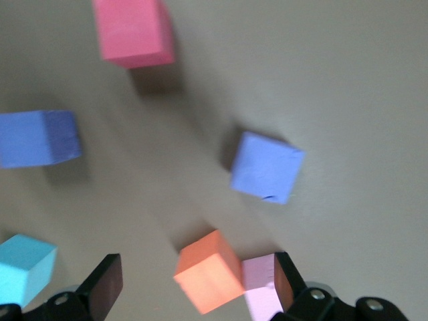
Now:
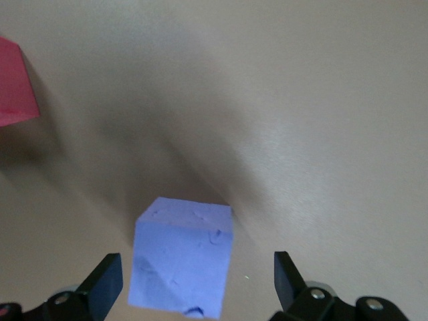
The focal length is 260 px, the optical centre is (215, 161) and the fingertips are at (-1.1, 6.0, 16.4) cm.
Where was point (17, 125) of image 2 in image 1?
[160, 66]
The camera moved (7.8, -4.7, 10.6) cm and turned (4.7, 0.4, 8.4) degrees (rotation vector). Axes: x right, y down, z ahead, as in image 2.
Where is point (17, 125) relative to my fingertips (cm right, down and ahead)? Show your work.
Same point in image 1: (160, 66)
Lens distortion: small
Without the rotation = (160, 66) rotated by (-4.7, -0.4, -8.4) degrees = (148, 98)
Disparity in x = 148 - 17 = 131 px
Pixels from centre = 148 - 215 = -67 px
Depth = (focal length · move right - pixels from centre · move ahead) / disparity = (260 · 7.8 - (-67) · 10.6) / 131 = (2028 - (-710.2)) / 131 = 2738.2 / 131 = 20.9 cm
Right of the camera ≈ -16.2 cm
Down from the camera ≈ -3.0 cm
From the fingertips = (right, down, depth) - fingertips = (-16.2, -3.0, 20.9) - (-1.1, 6.0, 16.4) = (-15.1, -9.0, 4.5) cm
Between the fingers? no
